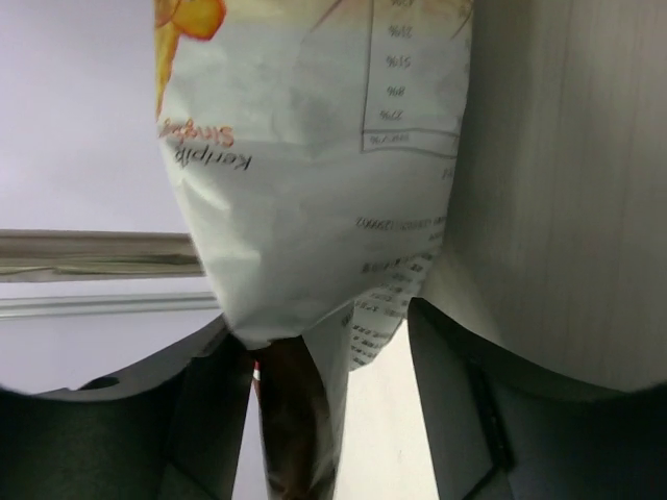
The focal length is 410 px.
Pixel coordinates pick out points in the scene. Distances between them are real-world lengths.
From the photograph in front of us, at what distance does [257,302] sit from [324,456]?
0.05 m

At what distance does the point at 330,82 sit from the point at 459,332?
0.07 meters

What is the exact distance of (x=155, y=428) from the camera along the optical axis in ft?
0.22

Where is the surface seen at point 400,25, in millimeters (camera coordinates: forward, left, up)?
(86, -13, 49)

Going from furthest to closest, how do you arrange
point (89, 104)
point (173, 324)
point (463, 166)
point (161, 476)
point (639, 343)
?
point (173, 324), point (89, 104), point (463, 166), point (639, 343), point (161, 476)

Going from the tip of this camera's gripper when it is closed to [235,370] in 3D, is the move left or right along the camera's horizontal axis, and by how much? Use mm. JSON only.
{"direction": "left", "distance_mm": 27}

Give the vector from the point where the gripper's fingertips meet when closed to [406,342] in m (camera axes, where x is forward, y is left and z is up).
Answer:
(0.172, -0.056, -0.050)

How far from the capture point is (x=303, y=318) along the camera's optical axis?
4.04 inches

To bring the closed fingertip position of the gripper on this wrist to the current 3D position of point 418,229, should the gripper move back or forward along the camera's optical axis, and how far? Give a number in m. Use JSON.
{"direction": "back", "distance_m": 0.040}

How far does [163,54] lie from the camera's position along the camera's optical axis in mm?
84

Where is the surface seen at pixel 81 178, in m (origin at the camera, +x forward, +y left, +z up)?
(0.460, 0.291, 0.086)

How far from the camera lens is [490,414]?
74 millimetres

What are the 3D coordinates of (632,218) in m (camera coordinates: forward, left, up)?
(0.094, -0.068, 0.008)

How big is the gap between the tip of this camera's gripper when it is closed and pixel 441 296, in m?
0.05

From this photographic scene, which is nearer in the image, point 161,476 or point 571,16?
point 161,476

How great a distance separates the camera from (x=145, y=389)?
0.07 meters

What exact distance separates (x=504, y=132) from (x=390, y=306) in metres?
0.07

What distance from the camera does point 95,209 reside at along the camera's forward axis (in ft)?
1.70

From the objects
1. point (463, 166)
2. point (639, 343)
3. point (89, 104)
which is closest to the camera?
point (639, 343)

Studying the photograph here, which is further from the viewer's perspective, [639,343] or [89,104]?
[89,104]

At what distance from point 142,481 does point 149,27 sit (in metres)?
0.35

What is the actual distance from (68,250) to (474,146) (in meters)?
0.20

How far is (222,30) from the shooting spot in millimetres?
82

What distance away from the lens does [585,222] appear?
10.5 cm

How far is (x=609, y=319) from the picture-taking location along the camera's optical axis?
0.10 m

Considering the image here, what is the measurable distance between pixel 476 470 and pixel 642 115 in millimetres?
86

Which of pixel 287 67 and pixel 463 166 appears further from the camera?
pixel 463 166
